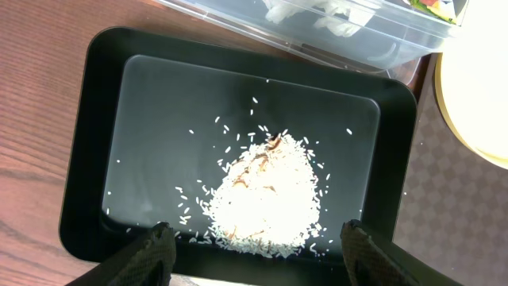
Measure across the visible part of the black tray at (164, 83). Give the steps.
Physical size ≈ 27.3 cm
Edges: (75, 138), (399, 196)
Size in pixels = √((399 − 75)² + (196 − 138)²) = 329 px
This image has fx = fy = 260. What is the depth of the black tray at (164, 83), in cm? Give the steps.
Distance from the camera = focal length × physical size / size in pixels = 260 × 27.3 / 329 = 21.6 cm
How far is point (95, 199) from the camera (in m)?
0.232
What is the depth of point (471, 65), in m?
0.252
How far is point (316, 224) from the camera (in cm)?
25.1
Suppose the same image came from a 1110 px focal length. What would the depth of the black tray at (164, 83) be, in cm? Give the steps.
Distance from the camera = focal length × physical size / size in pixels = 1110 × 27.3 / 329 = 92.1 cm
